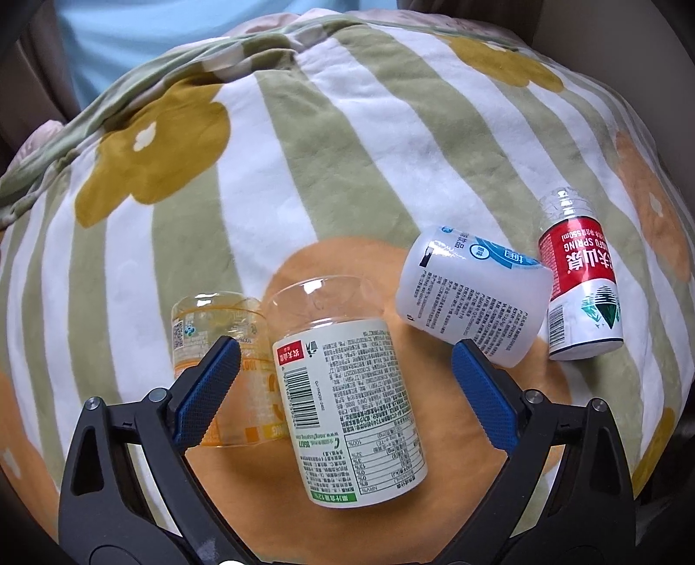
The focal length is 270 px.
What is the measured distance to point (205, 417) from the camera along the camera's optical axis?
0.074 m

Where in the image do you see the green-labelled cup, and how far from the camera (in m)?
(347, 413), 0.099 m

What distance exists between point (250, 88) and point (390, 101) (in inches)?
6.68

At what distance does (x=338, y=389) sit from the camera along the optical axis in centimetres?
10.2

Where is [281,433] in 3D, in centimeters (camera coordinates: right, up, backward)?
(-3.3, -8.3, -11.2)

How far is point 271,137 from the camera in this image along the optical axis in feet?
0.778

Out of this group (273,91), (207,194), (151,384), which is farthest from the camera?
(273,91)

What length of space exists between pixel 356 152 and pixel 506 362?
8.03 inches

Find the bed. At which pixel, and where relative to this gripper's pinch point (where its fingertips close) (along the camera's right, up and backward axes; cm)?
[347, 173], offset (0.0, 11.4, -9.0)

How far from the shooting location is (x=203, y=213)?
0.665ft

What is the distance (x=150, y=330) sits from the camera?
0.533ft

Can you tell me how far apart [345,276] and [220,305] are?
0.083m

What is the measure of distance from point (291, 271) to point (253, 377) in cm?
8.7

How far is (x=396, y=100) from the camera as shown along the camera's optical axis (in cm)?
24.7

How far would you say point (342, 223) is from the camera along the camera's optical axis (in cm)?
20.2

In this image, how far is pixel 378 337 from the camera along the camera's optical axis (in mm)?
120

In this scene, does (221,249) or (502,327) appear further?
(221,249)

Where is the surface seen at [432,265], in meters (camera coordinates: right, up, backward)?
(0.041, 0.000, -0.125)

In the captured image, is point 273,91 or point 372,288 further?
point 273,91
